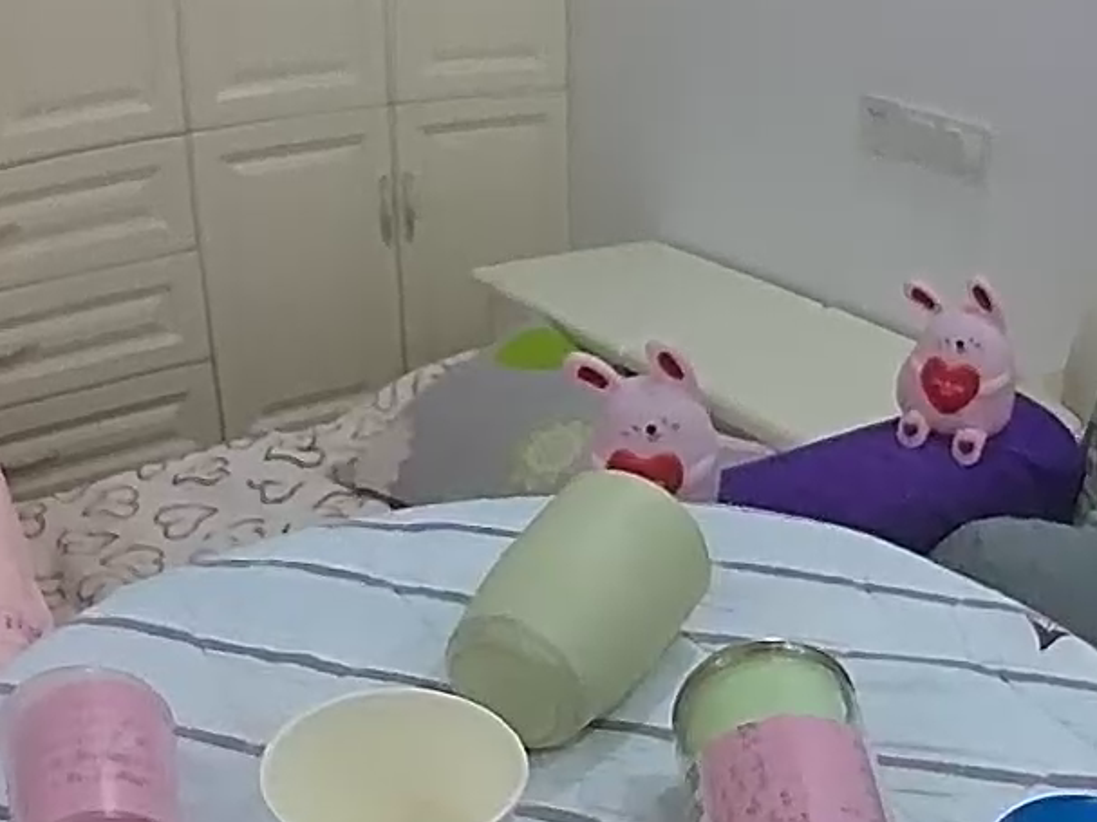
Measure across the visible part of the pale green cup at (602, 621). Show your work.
Actual size: about 7.5 cm
Opposite edges: (507, 548), (659, 665)
Apparent size = sqrt((659 - 507)^2 + (665 - 548)^2) = 192 px
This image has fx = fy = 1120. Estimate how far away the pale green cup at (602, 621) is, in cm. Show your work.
Distance from the camera = focal length * actual size / apparent size = 1120 * 7.5 / 192 = 43.8 cm
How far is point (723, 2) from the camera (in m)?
1.685
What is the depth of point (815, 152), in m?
1.610
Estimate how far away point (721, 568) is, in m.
0.538
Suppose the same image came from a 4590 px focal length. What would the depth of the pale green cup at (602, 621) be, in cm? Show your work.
Distance from the camera = focal length * actual size / apparent size = 4590 * 7.5 / 192 = 179.3 cm
